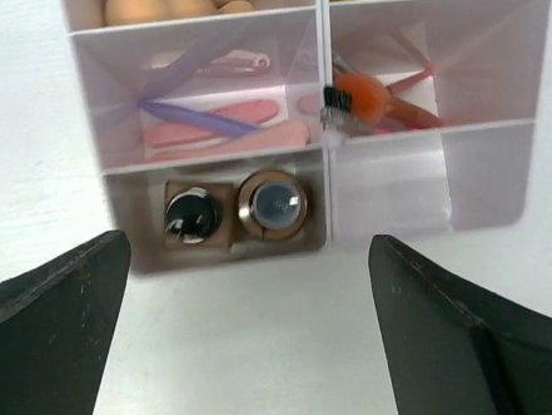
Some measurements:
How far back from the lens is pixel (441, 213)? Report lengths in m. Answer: About 0.298 meters.
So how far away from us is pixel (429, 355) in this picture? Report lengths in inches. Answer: About 3.9 inches.
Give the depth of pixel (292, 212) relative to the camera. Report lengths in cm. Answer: About 20.8 centimeters.
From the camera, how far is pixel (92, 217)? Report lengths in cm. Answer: About 28.4 centimeters.
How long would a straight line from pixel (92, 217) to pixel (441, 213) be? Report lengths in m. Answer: About 0.208 meters.
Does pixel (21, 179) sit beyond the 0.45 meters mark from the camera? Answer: No.
